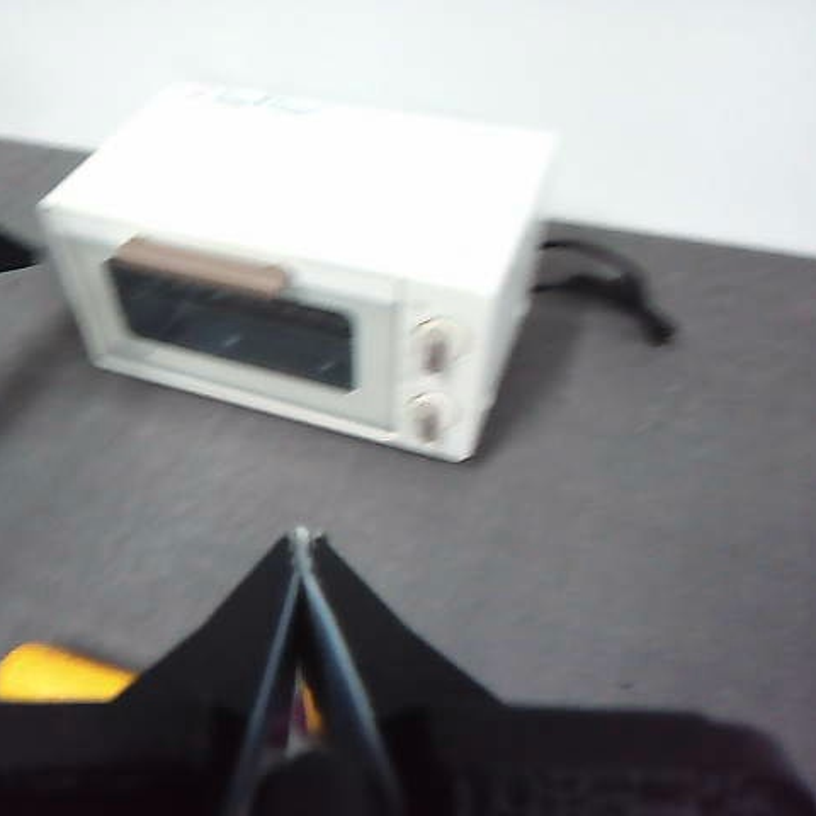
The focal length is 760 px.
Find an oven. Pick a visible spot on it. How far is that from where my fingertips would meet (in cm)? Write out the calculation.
Where the fingertips would meet: pixel (307, 553), depth ≈ 13.4 cm
Oven: pixel (311, 274), depth ≈ 54.7 cm
Forward = object depth - fingertip depth = 54.7 - 13.4 = 41.3 cm
Right of the fingertips ≈ 0.3 cm
Down from the fingertips ≈ -12.0 cm
Total distance = √(forward² + right² + down²) = √(41.3² + 0.3² + (-12.0)²) = 43.0 cm
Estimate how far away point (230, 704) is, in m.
0.076
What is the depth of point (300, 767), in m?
0.108
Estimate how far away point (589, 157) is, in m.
0.826
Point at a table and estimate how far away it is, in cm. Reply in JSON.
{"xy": [634, 512], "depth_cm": 61.8}
